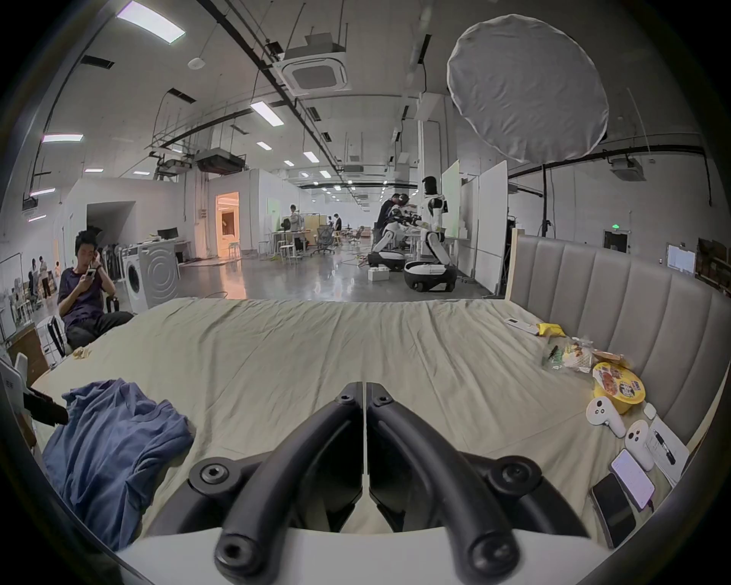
How far is the spot at pixel (481,202) from where the picture was taken? (Unit: m)
Around 2.83 m.
How far is the spot at pixel (182,270) from where the picture was taken? (Unit: m)
Around 4.63 m.
How far is the spot at pixel (502,440) from where the picture was taken? (Unit: m)
Around 0.27 m.
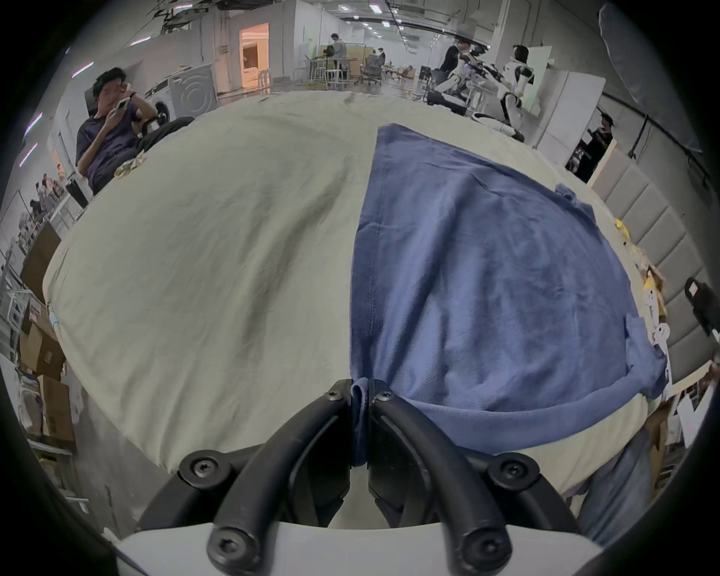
How far is the spot at pixel (211,236) from where the picture was taken? (Unit: m)
Around 0.18 m.
How far is the spot at pixel (197,244) from where the picture was taken? (Unit: m)
Around 0.17 m.
How far is the spot at pixel (345,112) from where the picture was taken? (Unit: m)
Around 0.42 m.
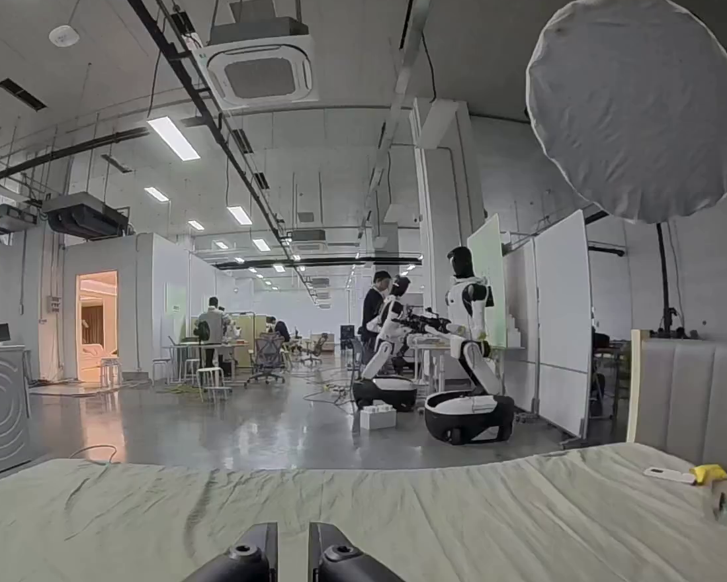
How far is the spot at pixel (441,107) from where the picture was taken? (Unit: m)
Around 4.19 m.
How far is the spot at pixel (562,531) from where the picture was taken? (Unit: m)
Around 0.56 m.
How far is the spot at pixel (40,303) from where the picture was taken? (Unit: m)
Around 5.24 m.
